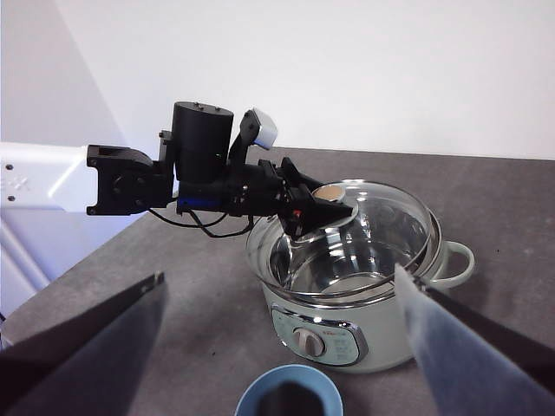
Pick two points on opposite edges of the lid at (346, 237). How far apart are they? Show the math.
True size ≈ 23.1 cm
Opposite edges: (262, 279), (421, 202)
Size in the image = √((421 − 262)² + (279 − 202)²) = 177 px
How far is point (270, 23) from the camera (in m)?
0.89
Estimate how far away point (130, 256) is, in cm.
84.3
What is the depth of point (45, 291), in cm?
81.3
